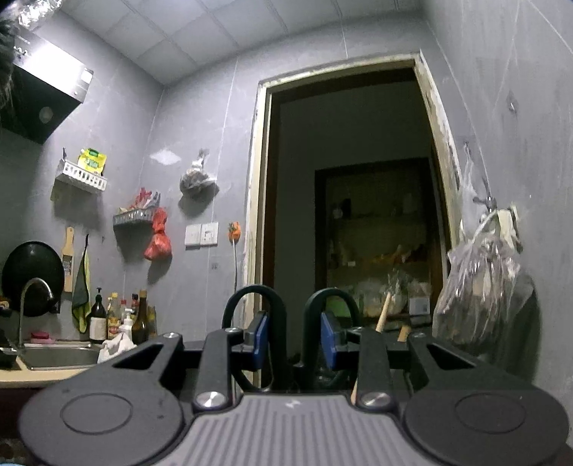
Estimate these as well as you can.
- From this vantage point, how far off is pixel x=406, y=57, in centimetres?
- 97.6 centimetres.
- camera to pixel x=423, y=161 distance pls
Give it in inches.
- 80.7 inches.
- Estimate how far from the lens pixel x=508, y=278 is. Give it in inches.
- 16.5 inches.
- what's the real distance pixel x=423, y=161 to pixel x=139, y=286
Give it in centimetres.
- 217.4 centimetres.
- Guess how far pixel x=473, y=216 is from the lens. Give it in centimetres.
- 64.4 centimetres.
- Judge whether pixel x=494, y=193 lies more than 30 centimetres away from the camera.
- Yes.
